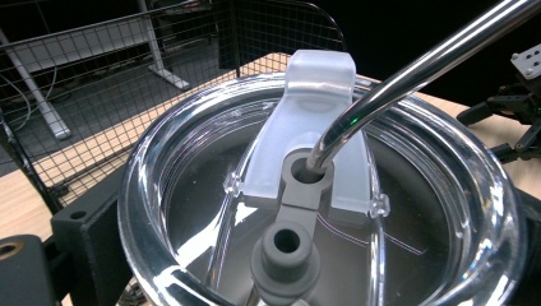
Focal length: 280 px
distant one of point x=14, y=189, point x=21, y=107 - point x=21, y=107
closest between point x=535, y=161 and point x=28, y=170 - point x=28, y=170
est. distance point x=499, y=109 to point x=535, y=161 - 3.3 in
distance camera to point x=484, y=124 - 17.2 in
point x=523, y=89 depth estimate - 14.5 in
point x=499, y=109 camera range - 15.4 in
